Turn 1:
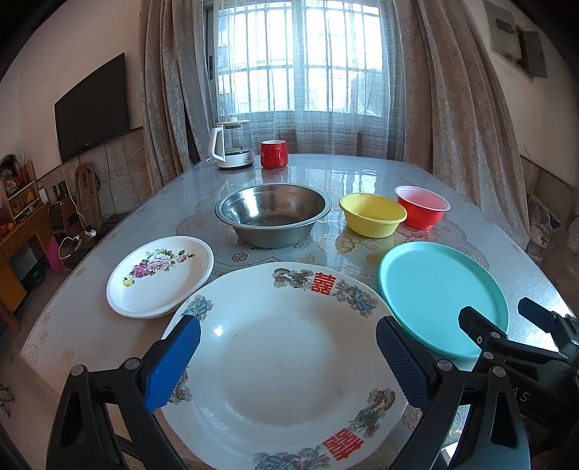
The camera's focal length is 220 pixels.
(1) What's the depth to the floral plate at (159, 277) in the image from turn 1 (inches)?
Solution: About 10.4 inches
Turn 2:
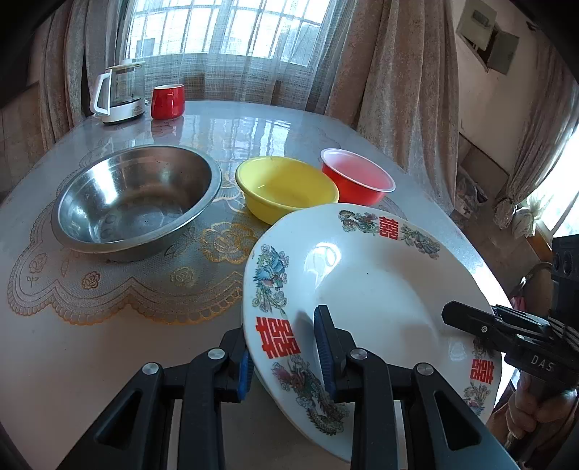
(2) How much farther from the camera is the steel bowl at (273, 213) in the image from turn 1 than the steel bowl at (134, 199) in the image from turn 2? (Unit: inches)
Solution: 7.4 inches
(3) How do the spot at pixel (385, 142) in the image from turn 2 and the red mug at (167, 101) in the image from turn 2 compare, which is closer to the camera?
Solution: The red mug at (167, 101) in the image from turn 2
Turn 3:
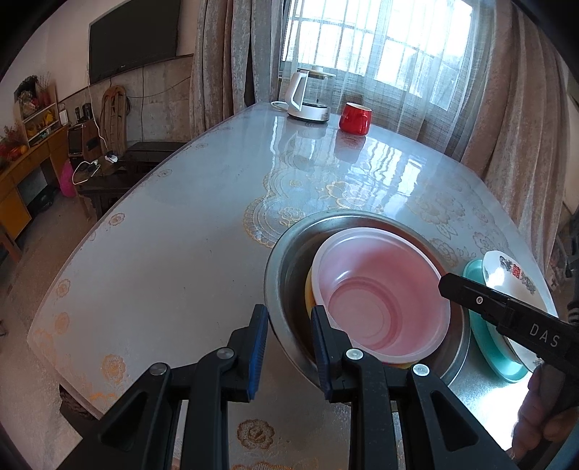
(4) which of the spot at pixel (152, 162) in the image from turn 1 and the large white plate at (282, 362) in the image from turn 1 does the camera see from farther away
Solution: The spot at pixel (152, 162) in the image from turn 1
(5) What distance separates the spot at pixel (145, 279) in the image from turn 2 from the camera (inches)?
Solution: About 6.3 inches
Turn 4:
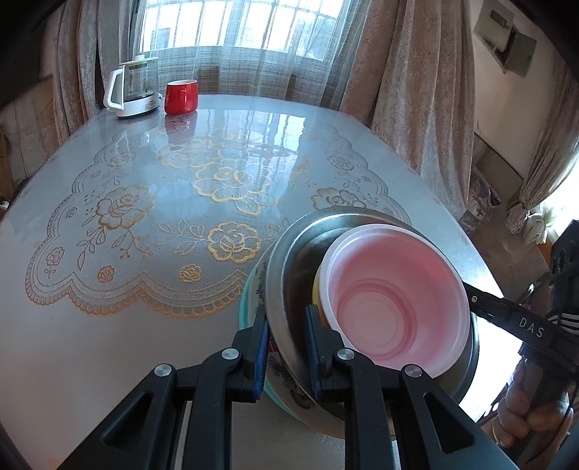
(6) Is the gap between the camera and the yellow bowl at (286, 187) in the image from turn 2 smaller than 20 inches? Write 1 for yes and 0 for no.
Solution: 1
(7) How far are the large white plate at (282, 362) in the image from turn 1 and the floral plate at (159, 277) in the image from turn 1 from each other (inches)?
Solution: About 8.0 inches
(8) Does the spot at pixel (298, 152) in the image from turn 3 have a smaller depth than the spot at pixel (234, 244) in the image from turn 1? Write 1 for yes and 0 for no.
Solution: 0
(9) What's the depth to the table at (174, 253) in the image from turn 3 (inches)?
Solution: About 8.4 inches
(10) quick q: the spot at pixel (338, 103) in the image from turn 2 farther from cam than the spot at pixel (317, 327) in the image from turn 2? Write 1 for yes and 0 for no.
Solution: 1
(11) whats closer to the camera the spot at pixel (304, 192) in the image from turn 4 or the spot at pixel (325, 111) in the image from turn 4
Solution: The spot at pixel (304, 192) in the image from turn 4
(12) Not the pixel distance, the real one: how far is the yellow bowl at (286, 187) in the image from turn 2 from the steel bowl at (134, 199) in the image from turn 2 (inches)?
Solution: About 7.7 inches
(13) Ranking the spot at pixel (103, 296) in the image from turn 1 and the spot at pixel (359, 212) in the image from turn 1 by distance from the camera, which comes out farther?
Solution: The spot at pixel (359, 212) in the image from turn 1
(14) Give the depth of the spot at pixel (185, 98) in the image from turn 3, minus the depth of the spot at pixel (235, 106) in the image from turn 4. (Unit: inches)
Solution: 18.9 inches
